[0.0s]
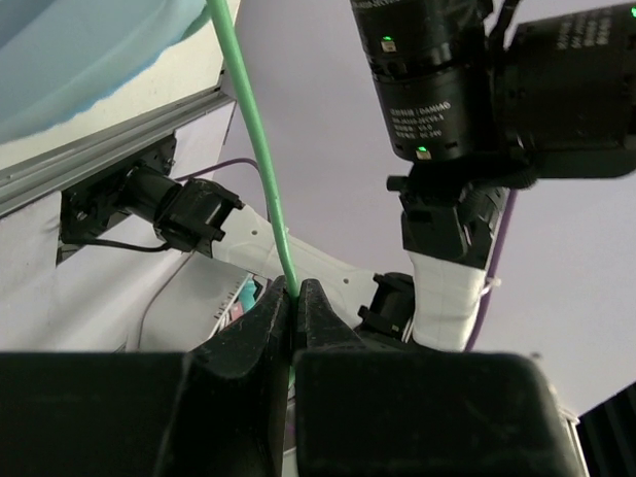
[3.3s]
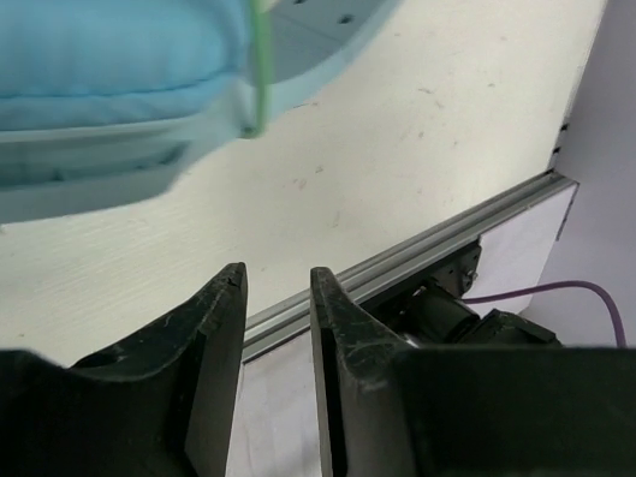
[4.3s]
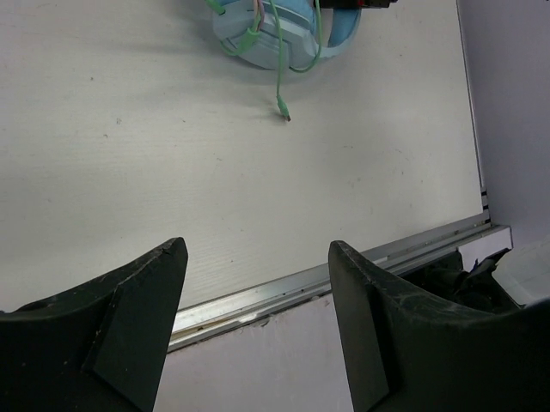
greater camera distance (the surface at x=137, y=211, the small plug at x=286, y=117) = the small plug at x=286, y=117
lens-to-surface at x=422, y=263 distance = 562 mm
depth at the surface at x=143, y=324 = 102 mm
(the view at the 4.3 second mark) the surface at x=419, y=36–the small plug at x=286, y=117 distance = 341 mm
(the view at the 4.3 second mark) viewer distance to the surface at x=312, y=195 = 454 mm
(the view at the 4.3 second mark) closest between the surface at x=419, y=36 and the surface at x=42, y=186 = the surface at x=42, y=186
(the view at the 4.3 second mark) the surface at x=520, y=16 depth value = 622 mm
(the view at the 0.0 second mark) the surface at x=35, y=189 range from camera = 368 mm
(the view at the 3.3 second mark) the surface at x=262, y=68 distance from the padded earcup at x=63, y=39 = 52 mm
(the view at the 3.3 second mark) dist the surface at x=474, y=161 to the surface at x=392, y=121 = 135 mm
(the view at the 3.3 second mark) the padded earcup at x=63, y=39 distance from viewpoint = 71 mm
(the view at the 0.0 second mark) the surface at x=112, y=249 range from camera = 576 mm
